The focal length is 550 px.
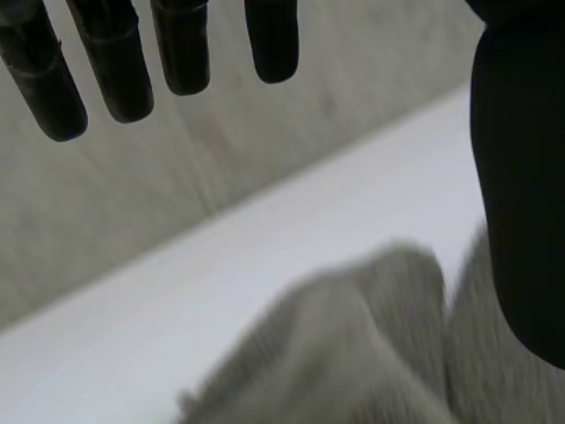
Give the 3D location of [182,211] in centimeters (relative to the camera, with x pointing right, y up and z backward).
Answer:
(-12.7, 0.0, -69.8)

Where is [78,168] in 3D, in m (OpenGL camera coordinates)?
(-0.234, 0.050, -0.634)

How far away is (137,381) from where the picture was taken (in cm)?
41.5

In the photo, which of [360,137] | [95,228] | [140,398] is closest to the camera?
[140,398]

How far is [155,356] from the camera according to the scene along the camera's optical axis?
442 millimetres

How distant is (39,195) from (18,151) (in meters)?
0.05

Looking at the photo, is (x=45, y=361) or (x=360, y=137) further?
(x=360, y=137)

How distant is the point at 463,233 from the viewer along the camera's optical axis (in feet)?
1.46

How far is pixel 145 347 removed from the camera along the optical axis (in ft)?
1.51

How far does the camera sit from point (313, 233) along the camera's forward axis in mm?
557

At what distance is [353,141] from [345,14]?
0.17m

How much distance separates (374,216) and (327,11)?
1.153 feet

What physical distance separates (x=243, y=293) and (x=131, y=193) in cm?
25.0

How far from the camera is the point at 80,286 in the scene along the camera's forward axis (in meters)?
0.65

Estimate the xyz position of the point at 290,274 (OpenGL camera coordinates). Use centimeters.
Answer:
(0.8, -5.6, -49.1)

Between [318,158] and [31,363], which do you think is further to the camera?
[318,158]

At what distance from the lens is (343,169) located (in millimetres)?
717

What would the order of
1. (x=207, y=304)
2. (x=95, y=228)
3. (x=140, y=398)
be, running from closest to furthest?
(x=140, y=398)
(x=207, y=304)
(x=95, y=228)

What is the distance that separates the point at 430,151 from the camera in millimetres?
659

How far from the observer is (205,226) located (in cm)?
69.8

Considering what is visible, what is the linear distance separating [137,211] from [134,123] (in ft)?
0.34

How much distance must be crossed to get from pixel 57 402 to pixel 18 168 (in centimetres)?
28.9

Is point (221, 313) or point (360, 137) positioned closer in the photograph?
point (221, 313)
